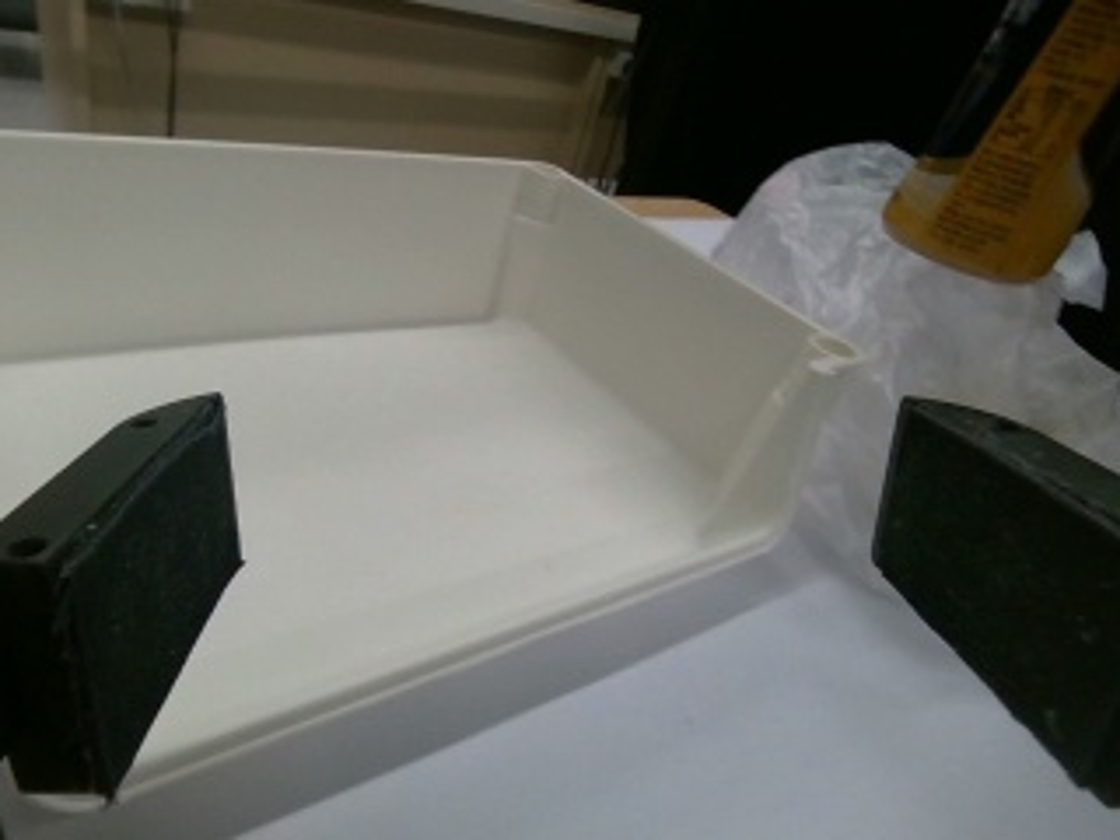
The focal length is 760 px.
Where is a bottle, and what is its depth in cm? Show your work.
Location: (988, 204)
Edges: (976, 67), (1108, 153)
Apparent size = sqrt((1108 - 976)^2 + (153 - 67)^2) = 158 px
Real size: about 5.0 cm
Distance = focal length * real size / apparent size = 760 * 5.0 / 158 = 24.1 cm
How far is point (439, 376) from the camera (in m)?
0.34
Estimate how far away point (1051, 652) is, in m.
0.07
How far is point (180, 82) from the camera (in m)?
1.42
